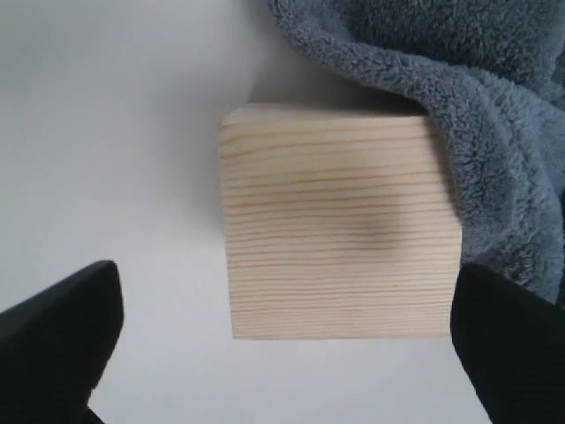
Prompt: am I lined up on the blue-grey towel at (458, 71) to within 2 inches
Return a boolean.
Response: False

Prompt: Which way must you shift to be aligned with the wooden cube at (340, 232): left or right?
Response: Relative to my fingers, the wooden cube at (340, 232) is on my right.

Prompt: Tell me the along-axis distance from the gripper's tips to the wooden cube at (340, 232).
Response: Ignoring sideways offset, the wooden cube at (340, 232) is ahead of the fingertips along the tool axis by 32 millimeters.

